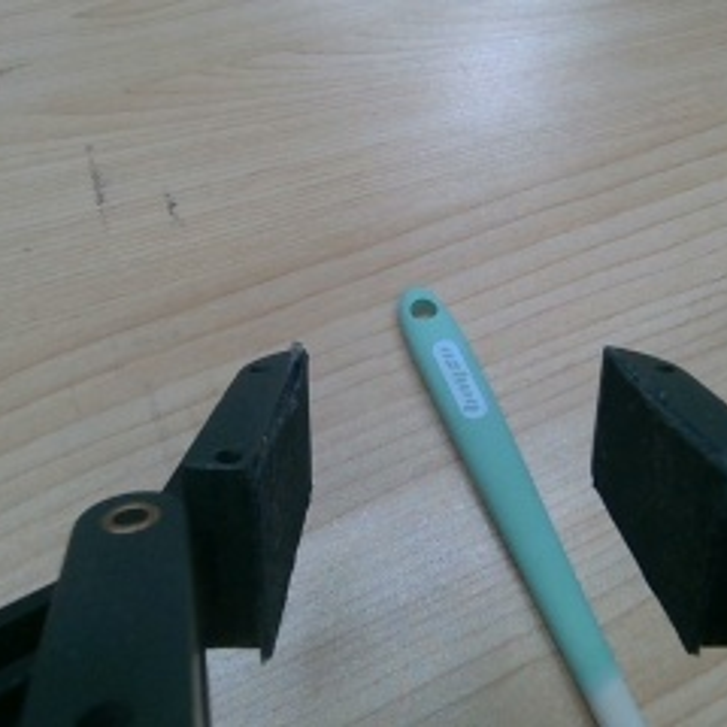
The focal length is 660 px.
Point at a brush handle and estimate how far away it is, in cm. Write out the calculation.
Location: (492, 455)
Edges: (490, 525), (540, 502)
Apparent span = √((540 - 490)² + (525 - 502)²) = 55 px
Real span ≈ 1.3 cm
Distance from the camera = focal length × real span / apparent span = 660 × 1.3 / 55 = 15.6 cm
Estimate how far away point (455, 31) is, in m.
0.26
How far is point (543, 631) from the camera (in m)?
0.14
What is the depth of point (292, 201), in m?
0.21
